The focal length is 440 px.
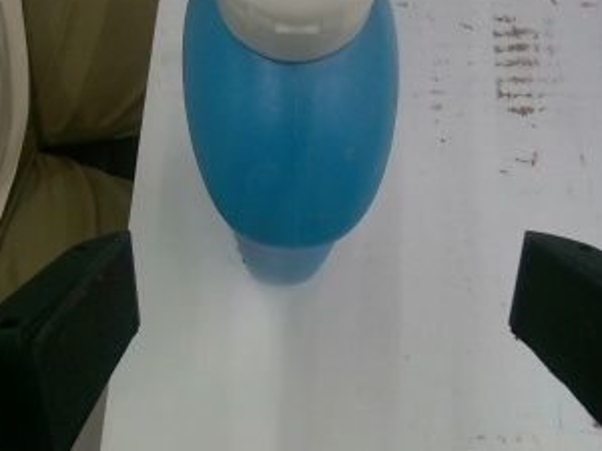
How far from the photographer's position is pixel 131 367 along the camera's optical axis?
23.9 cm

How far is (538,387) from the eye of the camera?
0.822ft

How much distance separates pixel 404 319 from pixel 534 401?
85 mm

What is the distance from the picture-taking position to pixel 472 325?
0.26 metres

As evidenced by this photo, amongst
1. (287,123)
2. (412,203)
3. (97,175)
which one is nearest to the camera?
(287,123)

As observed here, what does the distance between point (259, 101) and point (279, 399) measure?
0.19 metres

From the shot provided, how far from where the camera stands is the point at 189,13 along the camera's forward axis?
0.10 m

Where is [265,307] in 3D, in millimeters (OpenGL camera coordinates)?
(-20, -47, -250)

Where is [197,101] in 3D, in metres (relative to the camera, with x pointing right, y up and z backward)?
(-0.024, 0.028, -0.099)

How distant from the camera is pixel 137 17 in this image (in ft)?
1.31

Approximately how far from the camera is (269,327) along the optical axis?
0.25 meters

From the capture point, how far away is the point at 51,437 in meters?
0.06

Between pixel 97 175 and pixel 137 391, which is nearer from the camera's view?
pixel 137 391

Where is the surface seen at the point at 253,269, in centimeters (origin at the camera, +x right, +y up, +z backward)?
(-2.8, -2.6, -25.4)

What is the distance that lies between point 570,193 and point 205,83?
0.26 meters

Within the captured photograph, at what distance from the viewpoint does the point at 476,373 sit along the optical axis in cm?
25.0

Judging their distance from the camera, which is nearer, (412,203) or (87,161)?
(412,203)

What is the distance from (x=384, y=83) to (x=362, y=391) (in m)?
0.19

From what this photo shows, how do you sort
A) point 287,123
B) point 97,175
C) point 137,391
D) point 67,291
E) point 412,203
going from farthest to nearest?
point 97,175, point 412,203, point 137,391, point 287,123, point 67,291

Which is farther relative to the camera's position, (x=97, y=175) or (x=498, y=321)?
(x=97, y=175)

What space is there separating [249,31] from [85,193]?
1.112 feet

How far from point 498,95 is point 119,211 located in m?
0.31

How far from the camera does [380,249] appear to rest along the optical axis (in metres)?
0.26
